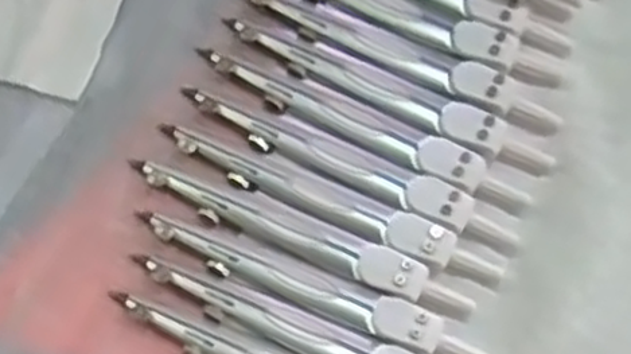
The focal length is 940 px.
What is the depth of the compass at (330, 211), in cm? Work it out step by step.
Edges: (161, 129), (502, 271)
True size ≈ 13.0 cm
Size in the image = √((502 − 161)² + (271 − 129)²) = 369 px
Depth = focal length × true size ÷ size in the image = 940 × 13.0 ÷ 369 = 33.1 cm
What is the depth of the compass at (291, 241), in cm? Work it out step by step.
Edges: (147, 184), (474, 302)
True size ≈ 12.1 cm
Size in the image = √((474 − 147)² + (302 − 184)²) = 348 px
Depth = focal length × true size ÷ size in the image = 940 × 12.1 ÷ 348 = 32.7 cm
